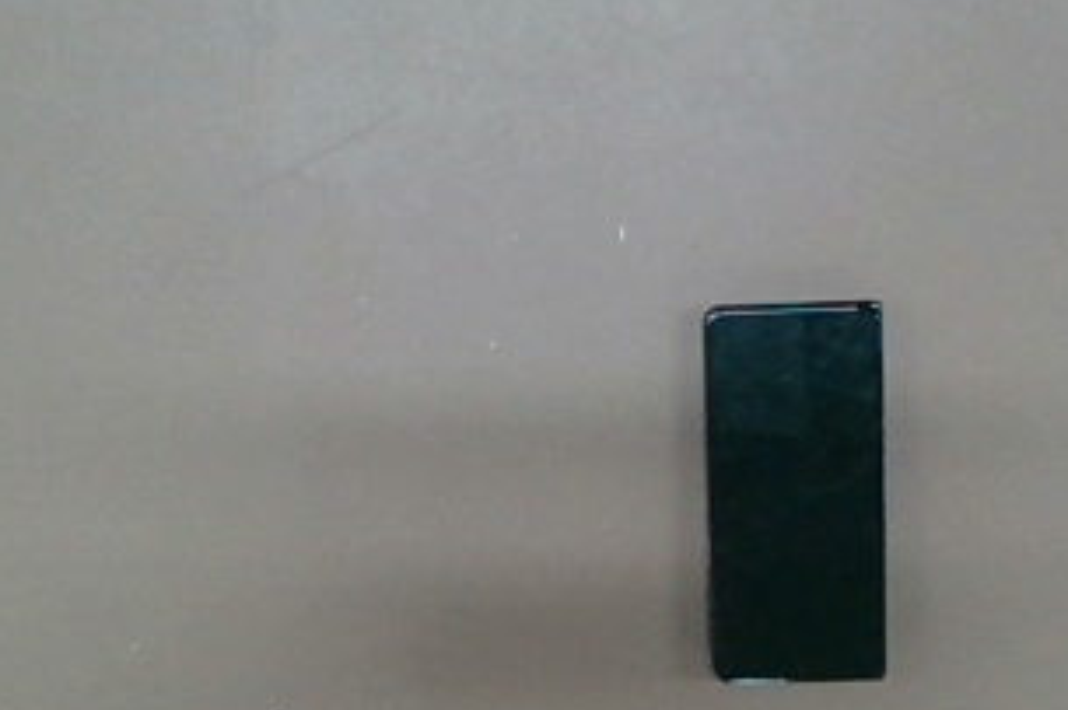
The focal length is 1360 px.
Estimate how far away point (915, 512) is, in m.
0.562
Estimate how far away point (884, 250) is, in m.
0.549
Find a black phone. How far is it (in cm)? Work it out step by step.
Pixel: (796, 487)
Edge pixels: (794, 306), (794, 680)
Apparent span = 680 - 306 = 374 px
Actual span ~ 15.6 cm
Distance from the camera = focal length * actual span / apparent span = 1360 * 15.6 / 374 = 56.7 cm
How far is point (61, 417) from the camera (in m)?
0.559
